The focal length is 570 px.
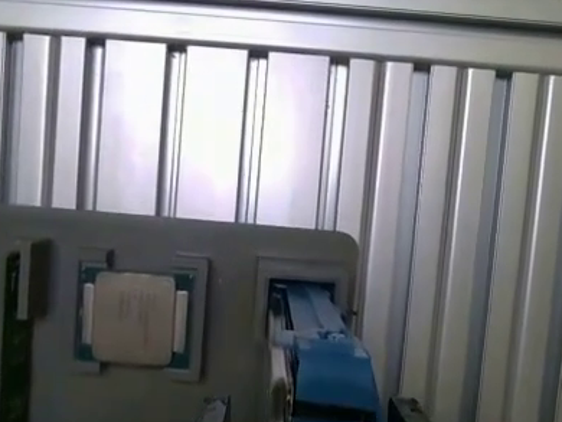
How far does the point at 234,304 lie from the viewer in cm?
26.4

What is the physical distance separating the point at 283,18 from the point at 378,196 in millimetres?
95

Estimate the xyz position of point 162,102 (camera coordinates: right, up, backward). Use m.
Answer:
(-0.056, 0.051, -0.270)

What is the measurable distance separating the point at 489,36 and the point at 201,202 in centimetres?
15.7

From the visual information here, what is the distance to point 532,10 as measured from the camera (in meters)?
0.274

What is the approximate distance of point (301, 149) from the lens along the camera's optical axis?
272mm

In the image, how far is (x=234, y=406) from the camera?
0.872 ft

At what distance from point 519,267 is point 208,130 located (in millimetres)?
163

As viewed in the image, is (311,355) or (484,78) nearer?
(311,355)

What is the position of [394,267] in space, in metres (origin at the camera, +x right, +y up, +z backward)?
(0.054, -0.027, -0.275)

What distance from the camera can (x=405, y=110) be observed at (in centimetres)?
27.4

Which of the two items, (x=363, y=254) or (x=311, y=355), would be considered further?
(x=363, y=254)

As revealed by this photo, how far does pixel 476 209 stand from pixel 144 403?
18.4cm

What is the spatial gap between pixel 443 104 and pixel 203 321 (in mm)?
152

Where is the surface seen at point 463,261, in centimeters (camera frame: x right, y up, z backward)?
(8.8, -2.4, -27.6)

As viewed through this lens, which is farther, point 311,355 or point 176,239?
point 176,239

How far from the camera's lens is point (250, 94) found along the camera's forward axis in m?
0.272

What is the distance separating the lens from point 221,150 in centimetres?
27.1

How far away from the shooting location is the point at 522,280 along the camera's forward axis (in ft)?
0.912

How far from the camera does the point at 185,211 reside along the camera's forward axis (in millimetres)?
270

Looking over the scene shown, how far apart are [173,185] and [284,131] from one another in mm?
58
